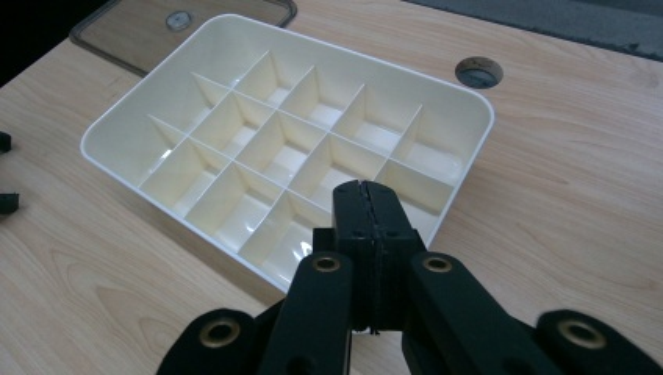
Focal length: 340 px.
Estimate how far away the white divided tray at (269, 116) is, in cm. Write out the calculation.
Real size: about 20.8 cm
Edges: (225, 251), (332, 46)
Size in pixels = sqrt((332 - 225)^2 + (251 - 46)^2) = 231 px
Distance from the camera = focal length * real size / size in pixels = 340 * 20.8 / 231 = 30.6 cm
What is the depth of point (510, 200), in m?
0.294
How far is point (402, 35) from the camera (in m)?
0.416
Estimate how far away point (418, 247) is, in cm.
8.2
